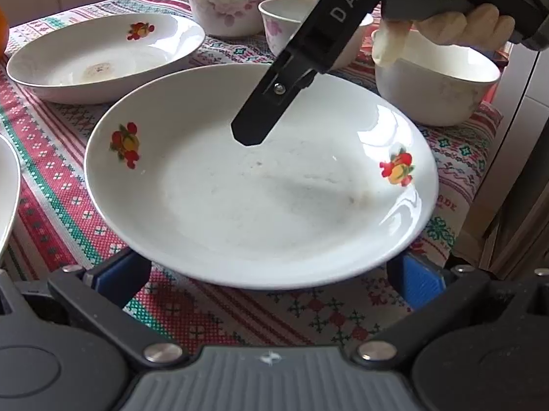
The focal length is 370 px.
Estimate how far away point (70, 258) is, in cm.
15.1
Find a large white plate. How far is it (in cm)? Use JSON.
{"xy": [302, 209], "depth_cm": 17.9}
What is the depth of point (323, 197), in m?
0.185
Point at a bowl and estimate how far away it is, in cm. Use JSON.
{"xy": [224, 6], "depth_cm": 35.0}
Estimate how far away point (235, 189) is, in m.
0.187
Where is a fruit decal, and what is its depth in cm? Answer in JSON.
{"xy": [397, 172], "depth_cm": 18.4}
